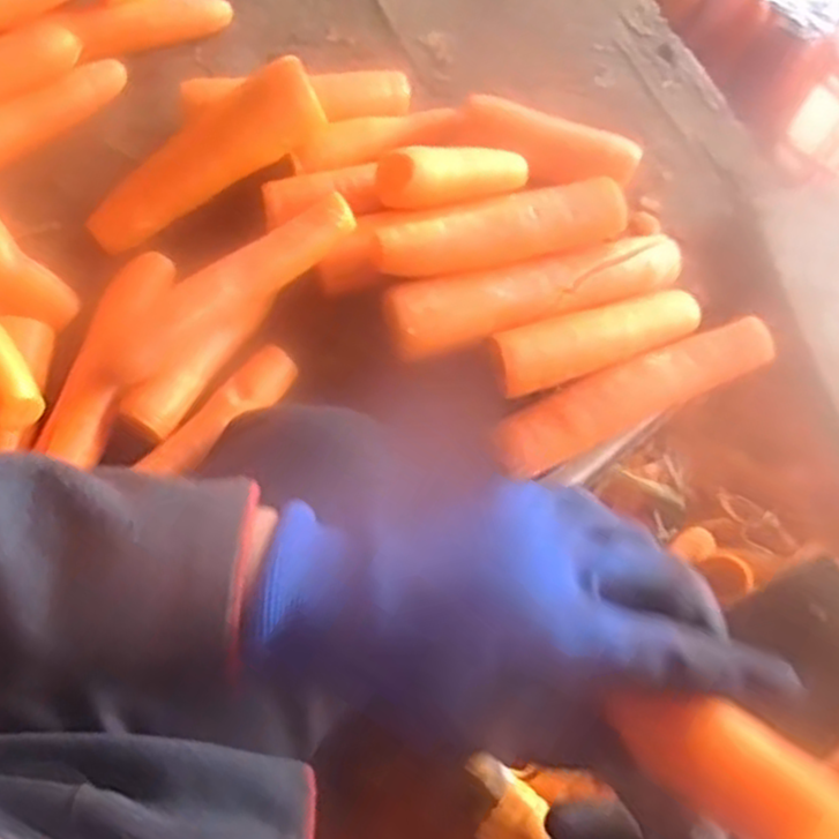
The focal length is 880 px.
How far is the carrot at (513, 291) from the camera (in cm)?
61.4
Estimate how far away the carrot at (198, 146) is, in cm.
63.4
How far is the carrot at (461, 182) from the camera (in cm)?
62.7
